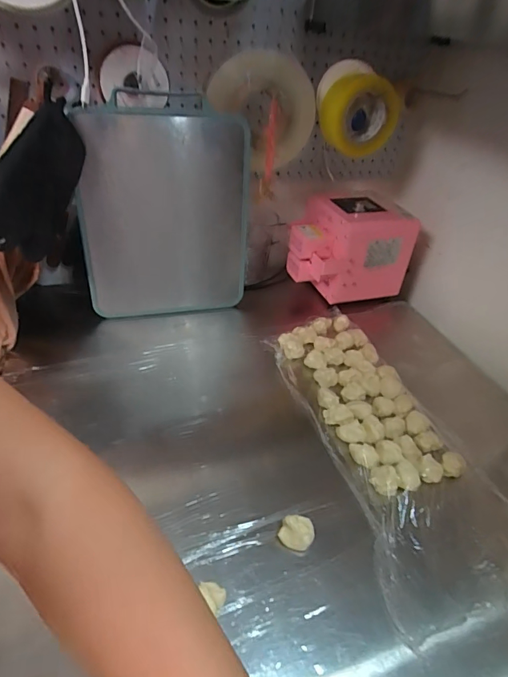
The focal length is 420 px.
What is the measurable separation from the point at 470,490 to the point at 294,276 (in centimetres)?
49.5

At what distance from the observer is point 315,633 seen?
1.391 feet

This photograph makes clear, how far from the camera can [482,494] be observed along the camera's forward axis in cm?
56.9

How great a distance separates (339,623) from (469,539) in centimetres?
19.6

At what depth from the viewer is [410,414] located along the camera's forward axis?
64.7 cm

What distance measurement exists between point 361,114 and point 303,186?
0.22 meters

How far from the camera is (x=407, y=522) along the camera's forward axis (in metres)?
0.52

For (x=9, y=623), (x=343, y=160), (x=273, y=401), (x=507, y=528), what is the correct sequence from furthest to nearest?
(x=273, y=401) > (x=343, y=160) > (x=507, y=528) > (x=9, y=623)

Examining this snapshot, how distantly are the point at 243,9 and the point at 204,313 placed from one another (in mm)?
501

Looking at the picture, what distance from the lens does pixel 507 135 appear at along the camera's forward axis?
74.0 cm

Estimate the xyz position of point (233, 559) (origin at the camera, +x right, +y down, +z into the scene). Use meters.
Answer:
(-0.023, 0.246, 0.472)

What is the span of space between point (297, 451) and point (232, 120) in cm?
76.7

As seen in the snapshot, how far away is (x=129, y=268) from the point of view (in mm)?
818

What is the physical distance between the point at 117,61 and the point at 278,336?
51.0 cm

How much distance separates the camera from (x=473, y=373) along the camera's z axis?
0.76m

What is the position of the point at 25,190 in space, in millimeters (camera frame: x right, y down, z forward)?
(-302, -196, 562)

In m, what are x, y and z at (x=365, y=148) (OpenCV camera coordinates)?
(0.201, -0.343, 0.765)

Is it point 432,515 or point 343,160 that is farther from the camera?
point 343,160

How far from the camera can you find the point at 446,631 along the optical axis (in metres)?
0.43

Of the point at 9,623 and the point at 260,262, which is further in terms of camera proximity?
the point at 260,262

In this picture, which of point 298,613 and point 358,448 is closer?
point 298,613

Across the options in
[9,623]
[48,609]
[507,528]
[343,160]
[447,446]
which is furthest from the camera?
[343,160]

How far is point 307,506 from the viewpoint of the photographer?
528mm
